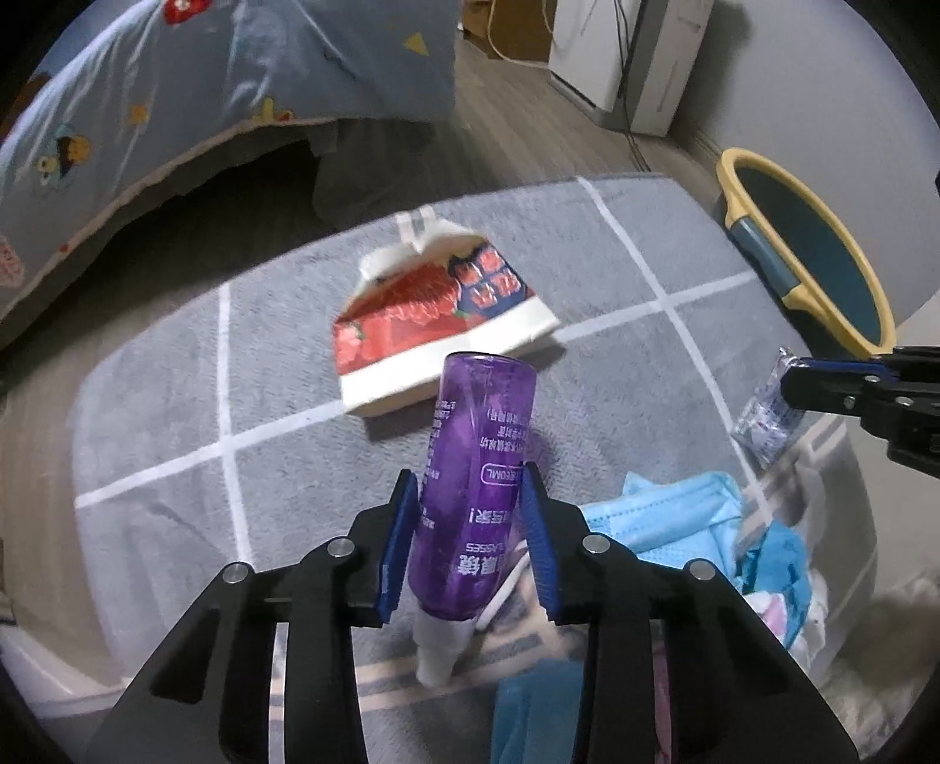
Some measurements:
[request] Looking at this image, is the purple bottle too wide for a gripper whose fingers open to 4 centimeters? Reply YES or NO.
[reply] NO
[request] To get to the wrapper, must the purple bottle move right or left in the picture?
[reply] right
